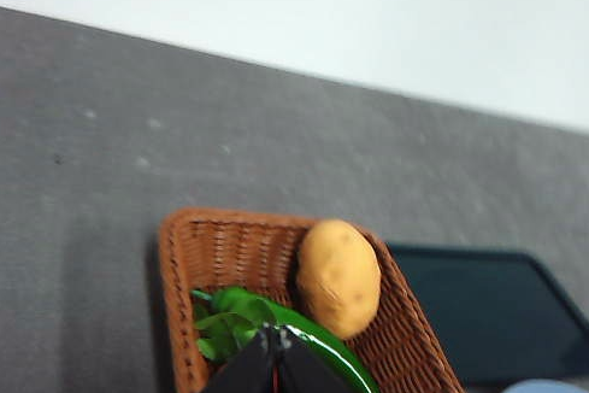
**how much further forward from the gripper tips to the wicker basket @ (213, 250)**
29.0 cm

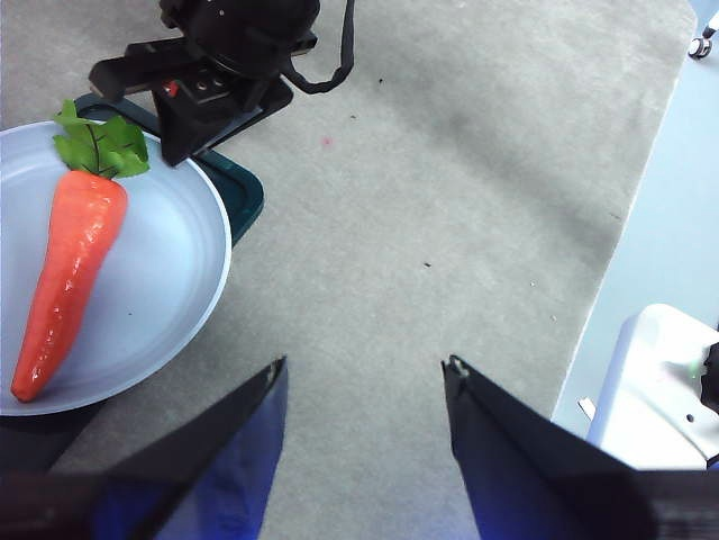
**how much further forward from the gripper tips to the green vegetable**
23.0 cm

